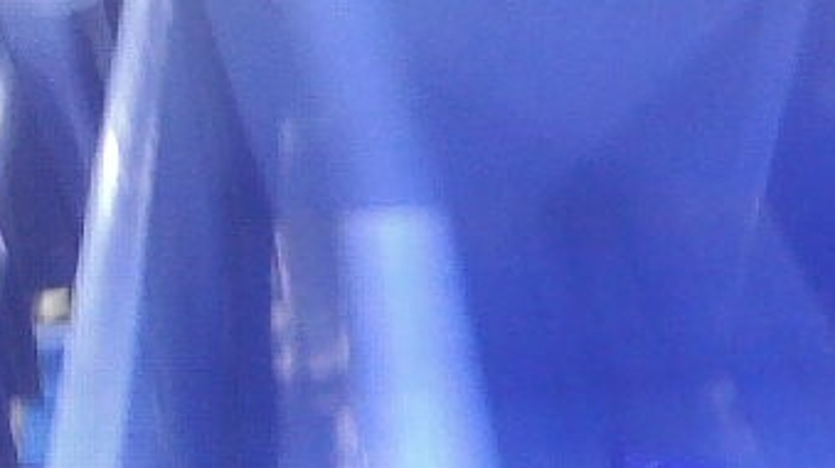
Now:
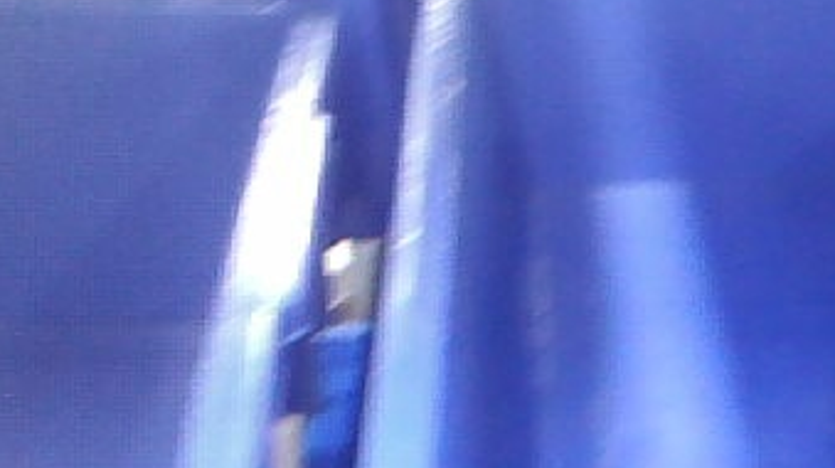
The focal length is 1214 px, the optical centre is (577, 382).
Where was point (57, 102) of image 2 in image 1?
out of view
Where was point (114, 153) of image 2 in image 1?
out of view
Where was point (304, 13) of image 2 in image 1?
out of view
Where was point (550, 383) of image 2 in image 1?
[293, 455]
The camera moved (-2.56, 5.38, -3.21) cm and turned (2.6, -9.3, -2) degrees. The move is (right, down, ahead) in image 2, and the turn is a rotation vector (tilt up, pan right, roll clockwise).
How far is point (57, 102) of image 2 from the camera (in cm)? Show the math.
In image 1: out of view, so can't triangulate
Depth ≈ 53.8 cm
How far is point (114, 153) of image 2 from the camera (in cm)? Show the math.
In image 1: out of view, so can't triangulate
Depth ≈ 55.5 cm
